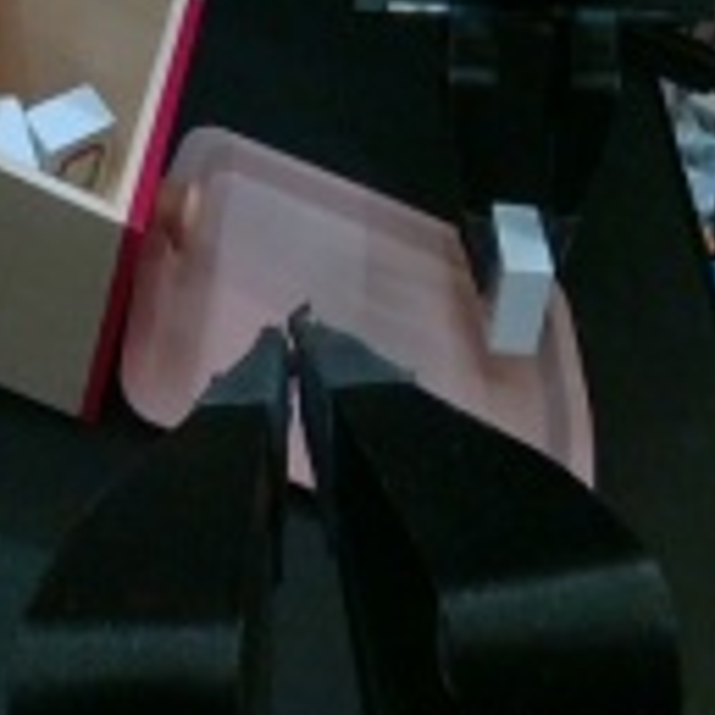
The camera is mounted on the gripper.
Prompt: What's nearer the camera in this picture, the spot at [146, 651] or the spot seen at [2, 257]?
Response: The spot at [146, 651].

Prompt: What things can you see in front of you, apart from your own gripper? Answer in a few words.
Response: Pink tray, white blocks, box with red edge, another gripper

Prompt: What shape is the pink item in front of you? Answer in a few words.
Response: Rectangular with rounded corners

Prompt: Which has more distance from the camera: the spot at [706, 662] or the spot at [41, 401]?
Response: The spot at [706, 662].

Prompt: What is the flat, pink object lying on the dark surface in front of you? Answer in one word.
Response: Tray

